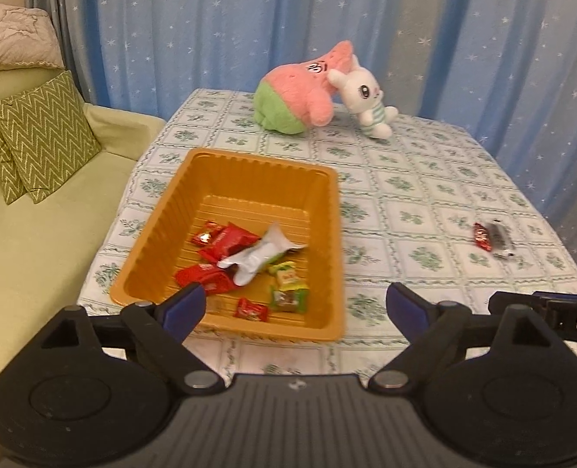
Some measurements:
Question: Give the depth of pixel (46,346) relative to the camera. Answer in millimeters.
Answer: 68 millimeters

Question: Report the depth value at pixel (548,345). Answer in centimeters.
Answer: 6.3 centimeters

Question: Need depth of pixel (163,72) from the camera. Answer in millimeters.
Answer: 1024 millimeters

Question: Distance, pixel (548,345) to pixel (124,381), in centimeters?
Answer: 10.4 centimeters

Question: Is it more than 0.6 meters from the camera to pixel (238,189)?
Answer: Nope

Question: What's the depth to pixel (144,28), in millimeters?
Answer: 925 millimeters

